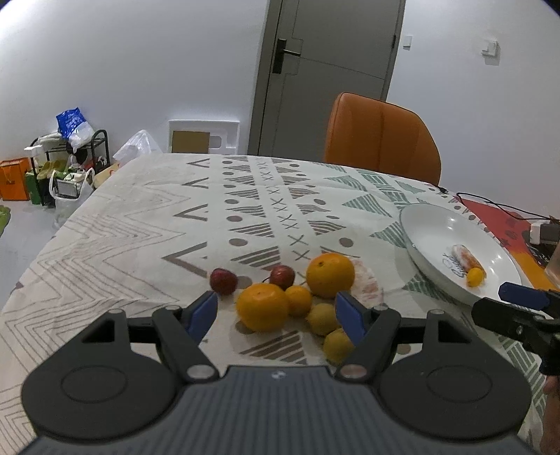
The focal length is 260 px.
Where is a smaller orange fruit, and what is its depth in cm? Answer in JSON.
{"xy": [300, 297], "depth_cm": 19.9}
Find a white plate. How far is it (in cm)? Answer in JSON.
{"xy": [432, 229], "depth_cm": 33.6}
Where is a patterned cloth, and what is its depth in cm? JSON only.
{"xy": [142, 247], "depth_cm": 23.4}
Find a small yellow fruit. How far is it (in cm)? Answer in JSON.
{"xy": [321, 318], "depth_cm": 18.4}
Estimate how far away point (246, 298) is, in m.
0.180
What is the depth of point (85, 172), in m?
1.198
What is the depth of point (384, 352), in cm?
6.7
